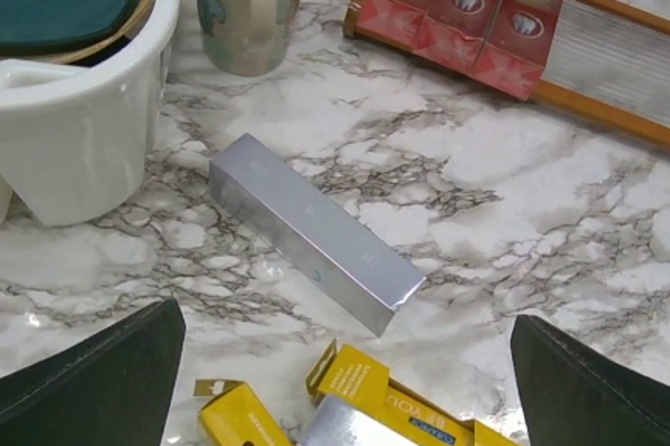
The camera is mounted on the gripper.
Q: sideways move needed to align with the silver box at column 360, row 273? Measure in centimetres.
A: 0.2 cm to the right, roughly.
